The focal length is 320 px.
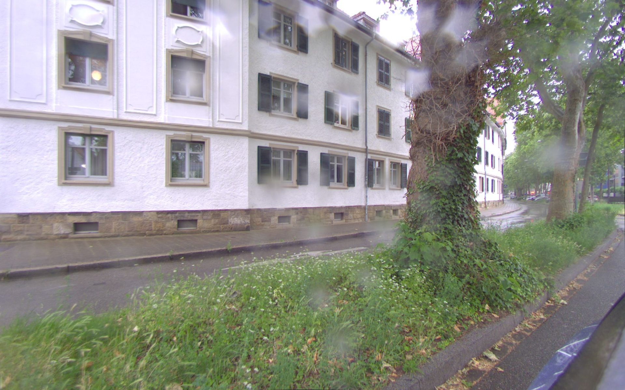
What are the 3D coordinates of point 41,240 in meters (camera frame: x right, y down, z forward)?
(-8.29, 1.47, 10.04)

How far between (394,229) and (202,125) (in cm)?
949

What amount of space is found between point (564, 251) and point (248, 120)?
10.7 meters

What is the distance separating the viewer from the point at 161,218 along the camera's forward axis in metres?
11.4

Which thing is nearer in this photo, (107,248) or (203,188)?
(107,248)

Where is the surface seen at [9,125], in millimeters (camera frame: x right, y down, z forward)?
(-9072, -1933, 9811)

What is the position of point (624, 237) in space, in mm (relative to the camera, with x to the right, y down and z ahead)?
(10579, 1481, 10812)

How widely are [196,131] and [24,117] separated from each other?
501cm

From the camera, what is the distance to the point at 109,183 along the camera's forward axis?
10.9 metres

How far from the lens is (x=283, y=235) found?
11498 mm

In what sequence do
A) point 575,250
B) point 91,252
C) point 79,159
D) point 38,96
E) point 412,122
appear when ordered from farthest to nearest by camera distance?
point 79,159 → point 38,96 → point 91,252 → point 575,250 → point 412,122

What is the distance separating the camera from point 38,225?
10.0 metres

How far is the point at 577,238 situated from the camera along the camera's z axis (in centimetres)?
743

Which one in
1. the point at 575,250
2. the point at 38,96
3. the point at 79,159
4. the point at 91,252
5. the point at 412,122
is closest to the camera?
the point at 412,122

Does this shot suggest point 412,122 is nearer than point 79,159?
Yes

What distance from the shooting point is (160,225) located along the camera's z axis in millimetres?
11434

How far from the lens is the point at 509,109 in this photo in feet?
52.6

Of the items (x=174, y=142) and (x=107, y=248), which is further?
(x=174, y=142)

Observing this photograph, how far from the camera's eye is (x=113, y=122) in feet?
35.7

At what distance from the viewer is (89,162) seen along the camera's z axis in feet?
35.5

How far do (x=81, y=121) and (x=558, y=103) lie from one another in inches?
644

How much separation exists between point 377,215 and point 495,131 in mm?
30423

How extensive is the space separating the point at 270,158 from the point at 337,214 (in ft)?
15.7
